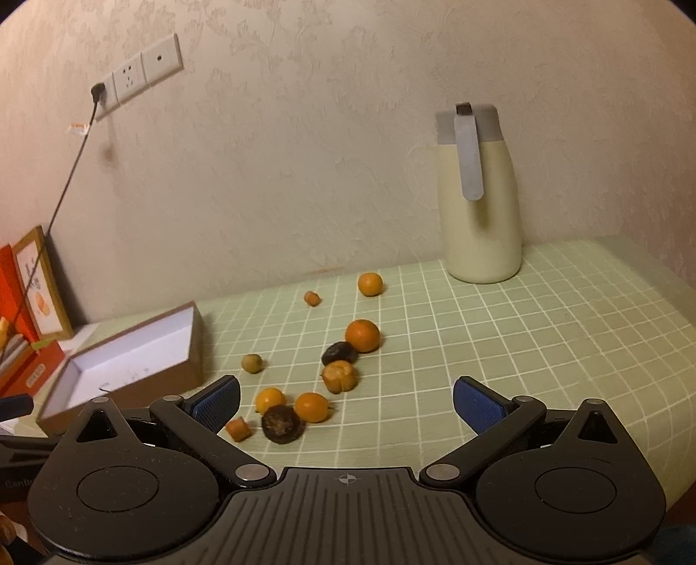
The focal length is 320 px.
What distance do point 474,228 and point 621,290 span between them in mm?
259

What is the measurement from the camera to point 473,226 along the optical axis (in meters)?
0.431

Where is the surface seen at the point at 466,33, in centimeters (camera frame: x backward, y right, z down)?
(-39.1, 20.1, -45.5)

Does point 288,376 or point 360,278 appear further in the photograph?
point 360,278

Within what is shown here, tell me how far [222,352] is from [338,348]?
20.6cm

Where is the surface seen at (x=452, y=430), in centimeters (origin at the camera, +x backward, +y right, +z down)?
(-26.7, 9.3, 11.9)

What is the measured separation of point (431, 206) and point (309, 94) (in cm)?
29.4

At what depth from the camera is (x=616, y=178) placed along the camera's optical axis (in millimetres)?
472

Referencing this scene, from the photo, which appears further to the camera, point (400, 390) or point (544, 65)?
point (544, 65)

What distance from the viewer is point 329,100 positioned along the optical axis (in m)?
0.478

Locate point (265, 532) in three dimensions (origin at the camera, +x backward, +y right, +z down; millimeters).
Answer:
(-41, -13, 37)

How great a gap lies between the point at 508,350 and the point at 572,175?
16.48 inches

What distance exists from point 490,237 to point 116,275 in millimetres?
826

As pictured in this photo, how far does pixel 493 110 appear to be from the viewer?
0.368 metres

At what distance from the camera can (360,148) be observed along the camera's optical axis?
518 millimetres

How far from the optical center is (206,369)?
435 millimetres

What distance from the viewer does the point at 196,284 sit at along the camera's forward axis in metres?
0.669

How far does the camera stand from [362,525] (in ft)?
0.145

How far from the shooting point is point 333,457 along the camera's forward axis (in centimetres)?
27.1

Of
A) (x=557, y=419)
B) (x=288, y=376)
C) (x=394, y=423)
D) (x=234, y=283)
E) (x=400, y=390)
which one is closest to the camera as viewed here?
(x=557, y=419)

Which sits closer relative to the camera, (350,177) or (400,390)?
(400,390)

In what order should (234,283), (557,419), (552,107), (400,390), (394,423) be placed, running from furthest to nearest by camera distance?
(234,283), (552,107), (400,390), (394,423), (557,419)

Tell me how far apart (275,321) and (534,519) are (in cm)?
49.9
